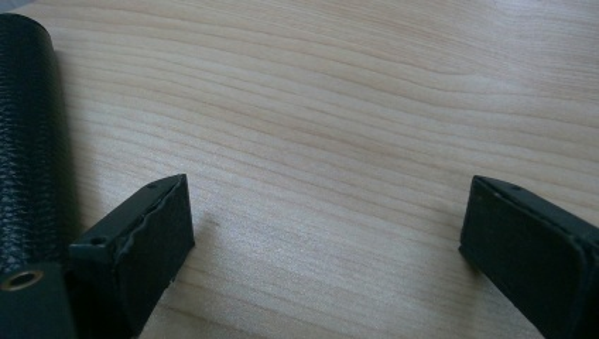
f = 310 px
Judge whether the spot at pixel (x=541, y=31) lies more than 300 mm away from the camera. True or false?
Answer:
False.
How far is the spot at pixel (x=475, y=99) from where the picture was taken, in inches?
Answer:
4.9
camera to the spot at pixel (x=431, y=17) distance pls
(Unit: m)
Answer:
0.148
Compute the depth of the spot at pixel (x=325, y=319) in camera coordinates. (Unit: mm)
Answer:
87
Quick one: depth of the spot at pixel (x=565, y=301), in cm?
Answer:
5.8
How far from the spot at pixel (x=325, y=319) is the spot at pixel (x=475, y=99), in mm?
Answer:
104
